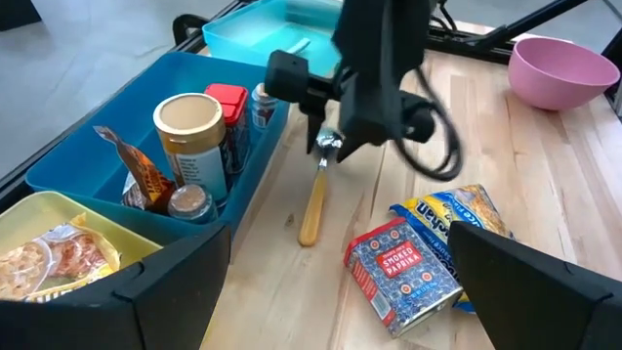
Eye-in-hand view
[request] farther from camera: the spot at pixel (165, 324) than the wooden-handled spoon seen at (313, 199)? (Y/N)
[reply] N.
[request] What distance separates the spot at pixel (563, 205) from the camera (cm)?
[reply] About 38.1 centimetres from the camera.
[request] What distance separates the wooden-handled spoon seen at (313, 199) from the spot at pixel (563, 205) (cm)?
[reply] ~30.9 centimetres
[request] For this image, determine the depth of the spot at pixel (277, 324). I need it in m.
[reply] It's 0.272 metres away.
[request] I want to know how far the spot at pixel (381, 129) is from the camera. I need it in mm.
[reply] 262 millimetres.
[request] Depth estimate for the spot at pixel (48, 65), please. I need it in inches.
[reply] 86.3 inches, roughly.
